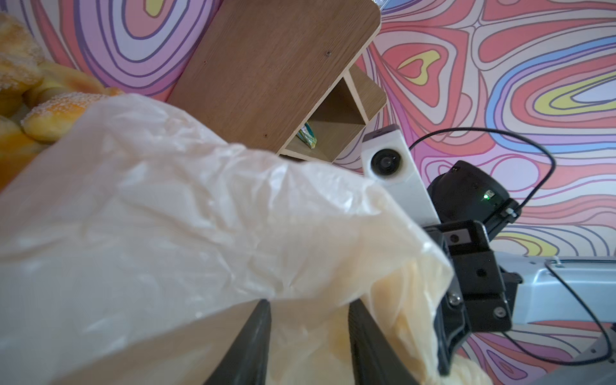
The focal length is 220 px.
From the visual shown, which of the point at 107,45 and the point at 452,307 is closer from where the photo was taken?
the point at 452,307

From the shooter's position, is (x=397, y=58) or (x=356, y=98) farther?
(x=397, y=58)

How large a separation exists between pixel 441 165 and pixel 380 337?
643mm

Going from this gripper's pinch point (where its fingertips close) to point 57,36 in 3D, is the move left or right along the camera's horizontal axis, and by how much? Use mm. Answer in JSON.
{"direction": "left", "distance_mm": 349}

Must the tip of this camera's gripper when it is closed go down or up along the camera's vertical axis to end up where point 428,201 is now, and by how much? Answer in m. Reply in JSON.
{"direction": "up", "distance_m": 0.042}

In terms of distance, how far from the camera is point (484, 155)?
22.20 inches

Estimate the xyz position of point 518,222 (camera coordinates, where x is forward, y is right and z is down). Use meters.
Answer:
(0.541, 0.526, 0.078)

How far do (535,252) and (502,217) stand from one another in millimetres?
506

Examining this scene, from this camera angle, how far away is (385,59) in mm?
658

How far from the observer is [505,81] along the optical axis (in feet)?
1.794

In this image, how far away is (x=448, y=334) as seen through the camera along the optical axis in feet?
0.410

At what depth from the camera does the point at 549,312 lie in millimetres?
219

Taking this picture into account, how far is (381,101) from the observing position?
23.32 inches

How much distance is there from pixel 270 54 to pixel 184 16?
0.178 meters

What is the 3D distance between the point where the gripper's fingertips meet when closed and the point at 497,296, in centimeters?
13.7

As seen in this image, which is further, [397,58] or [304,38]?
[397,58]

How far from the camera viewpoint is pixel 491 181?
20.0cm

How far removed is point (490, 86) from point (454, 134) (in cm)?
13.6

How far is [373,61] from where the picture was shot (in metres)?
0.672

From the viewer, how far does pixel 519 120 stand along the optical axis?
0.537 meters

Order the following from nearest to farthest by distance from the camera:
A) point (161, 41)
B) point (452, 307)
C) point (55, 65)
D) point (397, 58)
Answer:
1. point (452, 307)
2. point (55, 65)
3. point (161, 41)
4. point (397, 58)

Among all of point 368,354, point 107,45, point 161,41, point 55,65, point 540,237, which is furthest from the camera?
point 540,237

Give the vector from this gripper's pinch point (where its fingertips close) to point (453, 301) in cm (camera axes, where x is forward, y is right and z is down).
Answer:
(4.9, 9.6, 1.9)

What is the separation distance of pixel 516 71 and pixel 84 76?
89.4cm

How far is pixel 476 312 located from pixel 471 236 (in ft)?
0.158

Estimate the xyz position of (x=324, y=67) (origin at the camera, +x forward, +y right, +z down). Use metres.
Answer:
(0.327, 0.022, -0.173)

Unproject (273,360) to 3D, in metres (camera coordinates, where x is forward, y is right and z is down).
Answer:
(0.092, -0.016, 0.069)
